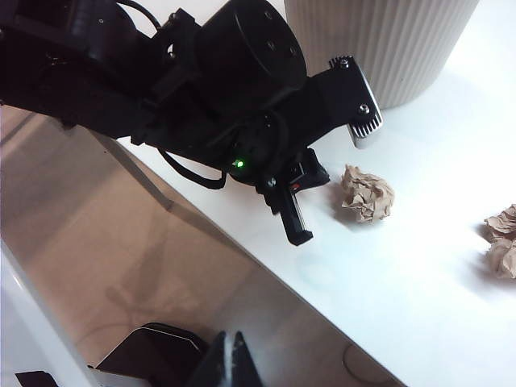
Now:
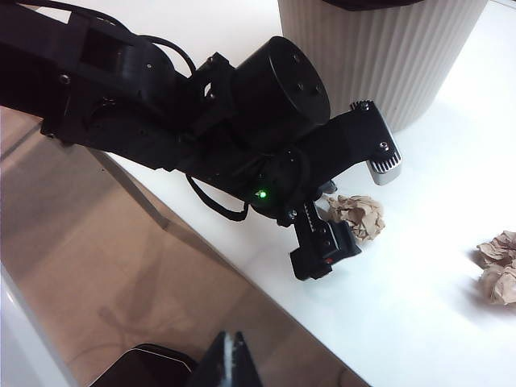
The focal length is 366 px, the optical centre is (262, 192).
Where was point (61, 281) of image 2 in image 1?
[67, 263]
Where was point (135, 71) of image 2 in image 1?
moved
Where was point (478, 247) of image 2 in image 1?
[486, 221]
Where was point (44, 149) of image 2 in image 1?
[45, 131]
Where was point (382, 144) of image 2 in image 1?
moved
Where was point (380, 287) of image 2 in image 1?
[386, 263]
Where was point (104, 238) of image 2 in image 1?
[108, 220]
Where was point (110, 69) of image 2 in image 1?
moved
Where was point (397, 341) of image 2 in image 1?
[402, 316]
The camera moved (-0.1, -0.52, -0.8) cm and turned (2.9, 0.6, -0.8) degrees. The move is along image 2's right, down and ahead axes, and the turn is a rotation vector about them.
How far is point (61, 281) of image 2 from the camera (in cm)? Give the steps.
Same point in image 1: (67, 263)
Lens distortion: small
With the camera's turn undone = (67, 263) rotated by (-2.9, -0.6, 0.8) degrees = (59, 280)
Shift in x = 59 - 61 = -2 px, too small to triangulate
Depth by eye ≈ 121.9 cm
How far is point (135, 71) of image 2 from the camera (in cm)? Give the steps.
Same point in image 1: it moved, so can't triangulate
Depth by eye ≈ 20.8 cm
